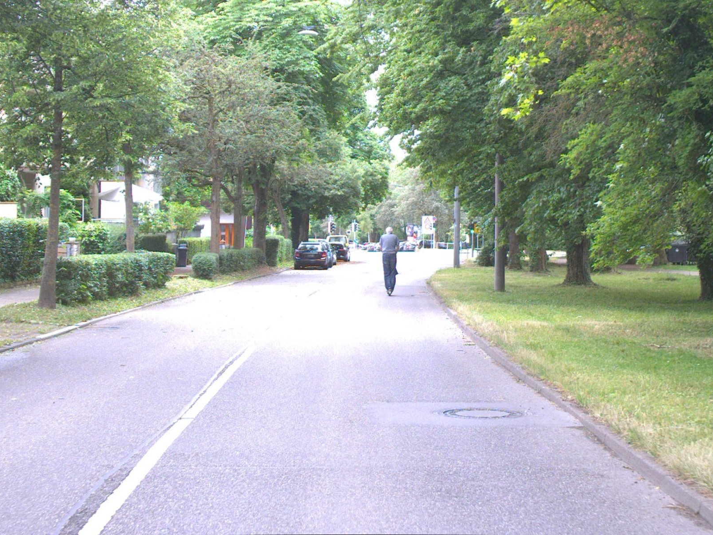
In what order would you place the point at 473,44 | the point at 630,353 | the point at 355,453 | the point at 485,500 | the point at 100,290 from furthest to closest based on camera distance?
the point at 473,44
the point at 100,290
the point at 630,353
the point at 355,453
the point at 485,500

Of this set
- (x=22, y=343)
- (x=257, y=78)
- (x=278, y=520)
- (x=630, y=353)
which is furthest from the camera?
(x=257, y=78)

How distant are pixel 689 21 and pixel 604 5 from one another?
244 centimetres

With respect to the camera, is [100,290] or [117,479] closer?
[117,479]

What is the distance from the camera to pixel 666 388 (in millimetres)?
14329

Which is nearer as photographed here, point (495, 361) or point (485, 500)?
point (485, 500)

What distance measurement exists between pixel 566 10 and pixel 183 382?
11.2 m

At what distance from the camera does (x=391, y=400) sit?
576 inches

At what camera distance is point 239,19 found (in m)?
66.6

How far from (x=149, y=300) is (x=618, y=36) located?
1691cm

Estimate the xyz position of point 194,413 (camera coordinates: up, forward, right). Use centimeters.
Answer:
(-128, 1352, -143)

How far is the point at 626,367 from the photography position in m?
16.7

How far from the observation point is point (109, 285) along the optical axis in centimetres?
3096

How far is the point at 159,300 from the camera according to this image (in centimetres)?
3539

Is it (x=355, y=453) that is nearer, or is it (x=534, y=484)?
(x=534, y=484)

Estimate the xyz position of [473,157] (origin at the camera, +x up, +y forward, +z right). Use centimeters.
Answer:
(277, 3852, 295)

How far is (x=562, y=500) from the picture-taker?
30.0 ft

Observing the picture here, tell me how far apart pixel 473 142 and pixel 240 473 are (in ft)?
93.3

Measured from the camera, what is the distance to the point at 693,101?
66.1 feet

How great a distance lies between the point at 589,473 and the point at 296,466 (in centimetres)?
197

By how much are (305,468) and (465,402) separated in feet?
14.6

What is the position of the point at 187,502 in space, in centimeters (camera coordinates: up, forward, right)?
(-136, 889, -98)

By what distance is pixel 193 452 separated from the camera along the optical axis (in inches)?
429
